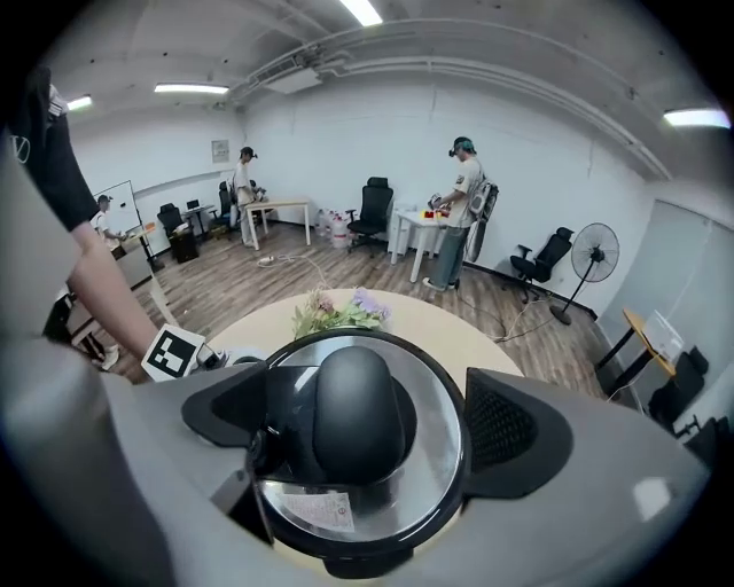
<question>which one closer to camera, the point at (377, 250) or the point at (413, 206)?</question>
<answer>point at (413, 206)</answer>
<question>which one closer to camera, the point at (307, 241) or the point at (415, 198)?</question>
<answer>point at (415, 198)</answer>
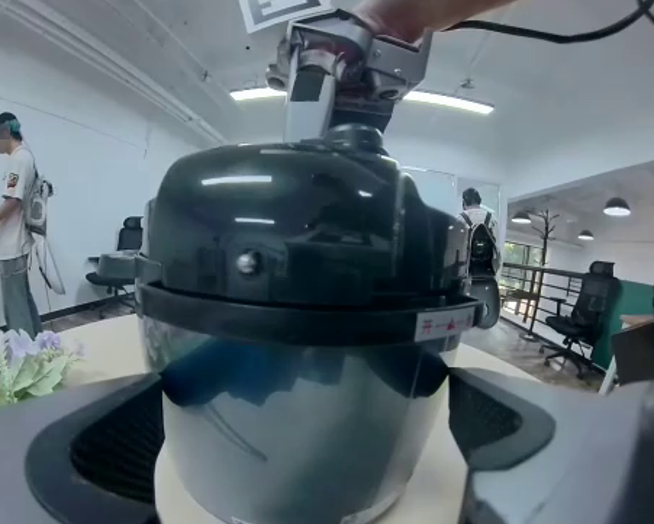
<question>which one closer to camera, the point at (412, 156) or the point at (128, 208)?</question>
<answer>point at (128, 208)</answer>
<question>which one closer to camera, the point at (119, 230) or the point at (429, 179)?</question>
<answer>point at (119, 230)</answer>
